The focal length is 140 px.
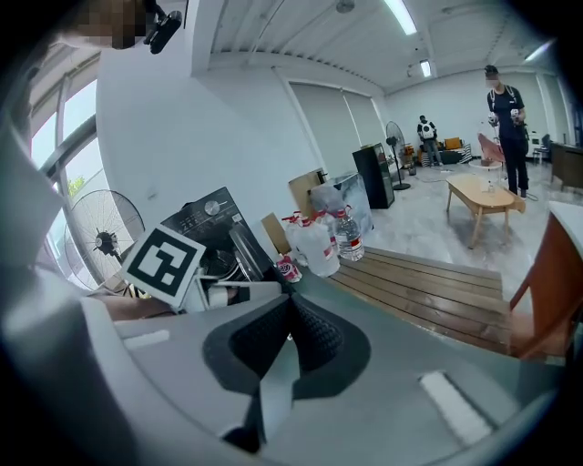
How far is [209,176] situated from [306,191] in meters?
1.150

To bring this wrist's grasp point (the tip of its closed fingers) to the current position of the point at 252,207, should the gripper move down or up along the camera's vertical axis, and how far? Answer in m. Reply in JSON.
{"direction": "up", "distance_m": 0.278}

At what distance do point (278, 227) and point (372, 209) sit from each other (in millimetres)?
1812

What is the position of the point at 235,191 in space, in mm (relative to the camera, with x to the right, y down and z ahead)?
(-581, -384, 1341)

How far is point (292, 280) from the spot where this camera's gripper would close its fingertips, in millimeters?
1050

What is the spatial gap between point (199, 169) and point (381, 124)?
5083mm

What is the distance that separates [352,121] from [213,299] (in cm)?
373.3

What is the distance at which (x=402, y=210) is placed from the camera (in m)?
1.825

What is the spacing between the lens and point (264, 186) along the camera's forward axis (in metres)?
1.498

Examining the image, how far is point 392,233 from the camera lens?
4.928 feet

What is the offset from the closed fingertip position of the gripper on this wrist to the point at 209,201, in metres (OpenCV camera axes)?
(-0.361, -0.174, 0.448)

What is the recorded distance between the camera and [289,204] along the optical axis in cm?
168.0

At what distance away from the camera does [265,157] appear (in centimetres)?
146.2

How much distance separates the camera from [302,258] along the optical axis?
123.1 cm

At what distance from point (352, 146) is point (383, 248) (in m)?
2.290

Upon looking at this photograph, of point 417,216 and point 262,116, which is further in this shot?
point 417,216

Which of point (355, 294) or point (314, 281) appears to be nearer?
point (355, 294)

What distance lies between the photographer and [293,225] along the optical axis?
127.7 centimetres

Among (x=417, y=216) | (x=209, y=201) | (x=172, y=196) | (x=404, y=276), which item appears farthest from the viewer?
(x=417, y=216)

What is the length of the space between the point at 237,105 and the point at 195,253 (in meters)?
1.878

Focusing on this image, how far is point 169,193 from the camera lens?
1.011 meters

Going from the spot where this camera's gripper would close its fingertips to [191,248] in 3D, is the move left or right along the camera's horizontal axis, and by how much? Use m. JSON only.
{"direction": "left", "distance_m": 0.096}

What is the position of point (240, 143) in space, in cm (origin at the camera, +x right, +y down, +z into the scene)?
(-55.7, -92.4, 129.7)

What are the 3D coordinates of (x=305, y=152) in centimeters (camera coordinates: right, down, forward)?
(19.3, -104.8, 174.2)

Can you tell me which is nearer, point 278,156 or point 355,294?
point 355,294

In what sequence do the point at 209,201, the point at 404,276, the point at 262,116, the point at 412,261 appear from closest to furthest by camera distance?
1. the point at 209,201
2. the point at 404,276
3. the point at 412,261
4. the point at 262,116

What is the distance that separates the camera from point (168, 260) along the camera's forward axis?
4.06 inches
